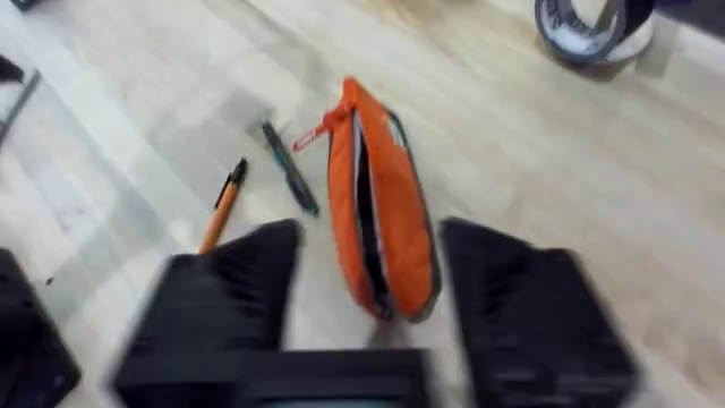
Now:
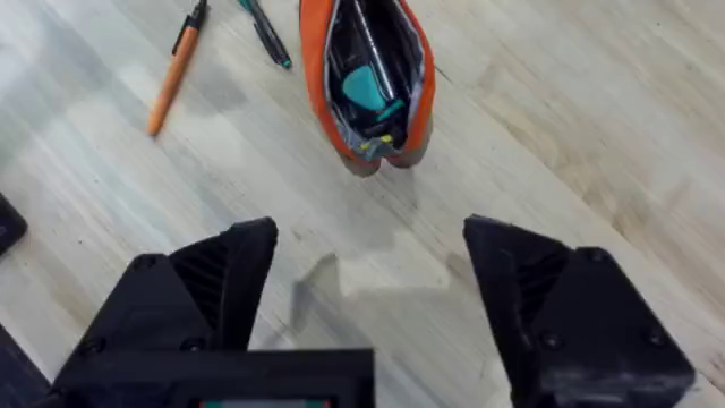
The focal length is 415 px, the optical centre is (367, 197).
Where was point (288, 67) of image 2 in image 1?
[315, 213]
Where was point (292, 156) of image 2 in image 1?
[319, 301]
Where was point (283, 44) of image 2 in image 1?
[311, 193]
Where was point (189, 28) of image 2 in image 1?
[231, 184]
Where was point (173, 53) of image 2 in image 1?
[216, 207]
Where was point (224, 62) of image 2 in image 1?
[259, 212]
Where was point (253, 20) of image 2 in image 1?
[285, 172]
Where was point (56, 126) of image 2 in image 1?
[115, 279]
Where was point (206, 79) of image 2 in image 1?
[243, 229]
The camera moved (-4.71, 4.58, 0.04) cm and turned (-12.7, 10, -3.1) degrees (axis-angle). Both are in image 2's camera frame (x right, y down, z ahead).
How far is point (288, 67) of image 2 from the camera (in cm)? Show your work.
Same point in image 1: (315, 213)
Lens distortion: small
Without the rotation = (315, 213) rotated by (12.7, -10, 3.1) degrees = (239, 114)
Parallax in x = 239 - 288 = -49 px
Pixels from centre = 239 - 367 = -128 px
Depth = (focal length × move right - pixels from centre × move ahead) / parallax = (415 × (-4.71) - (-128) × 0.04) / (-49) = (-1954.65 - (-5.12)) / (-49) = -1949.53 / (-49) = 39.8 cm
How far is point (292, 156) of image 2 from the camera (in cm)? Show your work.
Same point in image 1: (319, 301)
Lens distortion: small
Without the rotation = (319, 301) rotated by (12.7, -10, 3.1) degrees = (242, 204)
Parallax in x = 242 - 292 = -50 px
Pixels from centre = 242 - 367 = -125 px
Depth = (focal length × move right - pixels from centre × move ahead) / parallax = (415 × (-4.71) - (-125) × 0.04) / (-50) = (-1954.65 - (-5)) / (-50) = -1949.65 / (-50) = 39.0 cm
